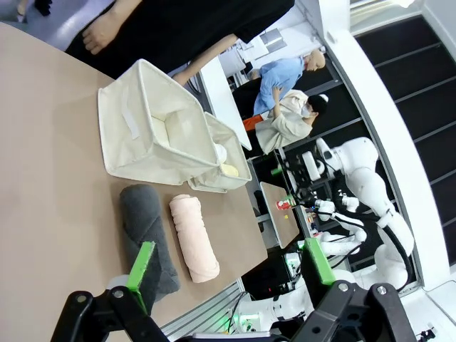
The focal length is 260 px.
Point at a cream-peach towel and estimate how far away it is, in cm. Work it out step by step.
Position in the image: (194, 235)
Opposite edges: (180, 195), (207, 281)
Apparent size = √((207 − 180)² + (281 − 195)²) = 90 px
Physical size ≈ 21.4 cm
Distance from the camera = focal length × physical size / apparent size = 260 × 21.4 / 90 = 61.8 cm
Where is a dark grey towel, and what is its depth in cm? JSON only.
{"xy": [145, 221], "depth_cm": 43.6}
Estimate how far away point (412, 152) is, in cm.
323.2
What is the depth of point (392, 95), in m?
3.34
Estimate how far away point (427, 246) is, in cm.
303.7
